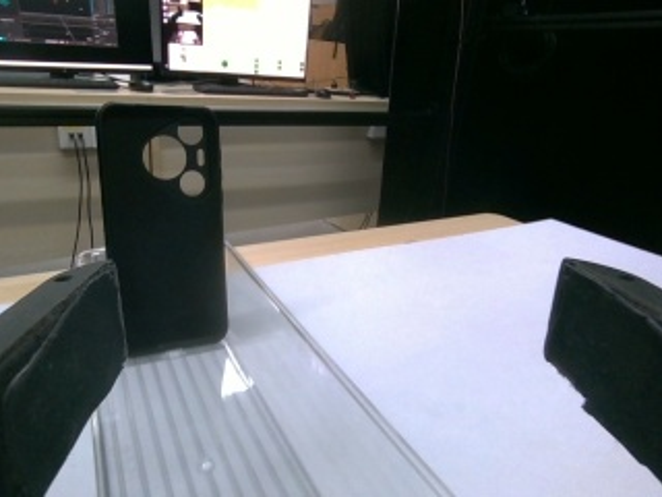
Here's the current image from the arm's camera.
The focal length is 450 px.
Along the viewing direction, how far away is the monitors @ column 131, row 34, in metres? 1.54
Which one is closer to the lens, the spot at pixel column 228, row 189 or the spot at pixel column 452, row 344, in this image? spot at pixel column 452, row 344
What is the depth value of the spot at pixel column 406, row 59, in metres? 1.44
Camera distance of the spot at pixel column 38, row 52, in metres? 1.41
